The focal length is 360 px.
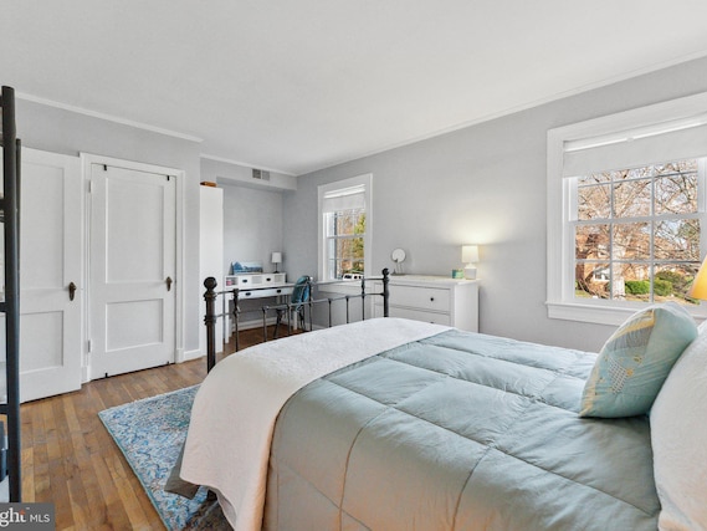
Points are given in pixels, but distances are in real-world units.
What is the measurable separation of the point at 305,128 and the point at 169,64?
4.66ft

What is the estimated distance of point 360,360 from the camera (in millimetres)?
1574

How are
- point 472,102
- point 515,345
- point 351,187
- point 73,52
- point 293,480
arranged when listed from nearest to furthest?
point 293,480, point 515,345, point 73,52, point 472,102, point 351,187

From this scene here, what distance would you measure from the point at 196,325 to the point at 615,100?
14.6 feet

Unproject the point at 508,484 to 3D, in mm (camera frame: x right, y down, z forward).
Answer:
(334, 469, 757)

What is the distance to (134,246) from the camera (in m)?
3.63

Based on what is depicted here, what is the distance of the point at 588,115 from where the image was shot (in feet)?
9.10

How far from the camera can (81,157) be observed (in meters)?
3.31

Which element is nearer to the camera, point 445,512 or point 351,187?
point 445,512

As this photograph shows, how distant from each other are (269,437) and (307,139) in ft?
11.4

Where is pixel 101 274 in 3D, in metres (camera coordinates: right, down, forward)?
(-2.34, 0.08, 3.43)

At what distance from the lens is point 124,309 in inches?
142

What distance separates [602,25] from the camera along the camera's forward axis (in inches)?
79.3

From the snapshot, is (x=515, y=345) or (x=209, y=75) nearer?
(x=515, y=345)

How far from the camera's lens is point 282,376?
1.37 m

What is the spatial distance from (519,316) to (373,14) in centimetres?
262

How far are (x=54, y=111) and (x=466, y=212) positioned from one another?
12.5 feet

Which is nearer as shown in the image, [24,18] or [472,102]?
[24,18]

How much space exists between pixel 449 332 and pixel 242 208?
14.4 ft

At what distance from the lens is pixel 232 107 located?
10.5 ft

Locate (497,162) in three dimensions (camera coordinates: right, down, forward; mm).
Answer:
(1365, -972, 3337)

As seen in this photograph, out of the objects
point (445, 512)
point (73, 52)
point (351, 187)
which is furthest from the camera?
point (351, 187)

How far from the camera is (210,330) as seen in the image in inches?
75.7
